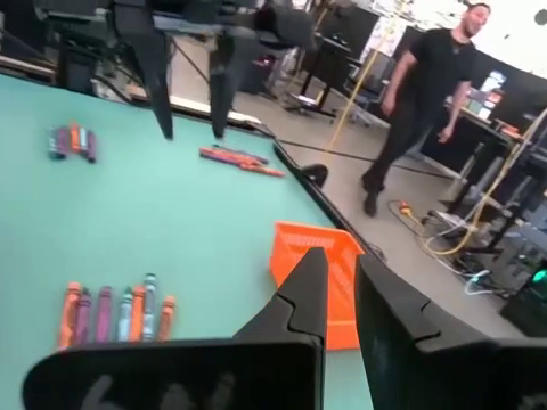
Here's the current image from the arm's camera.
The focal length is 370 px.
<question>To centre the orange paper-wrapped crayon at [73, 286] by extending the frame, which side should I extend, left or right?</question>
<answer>left</answer>
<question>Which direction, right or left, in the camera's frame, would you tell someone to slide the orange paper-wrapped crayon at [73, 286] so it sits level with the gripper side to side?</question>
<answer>right</answer>
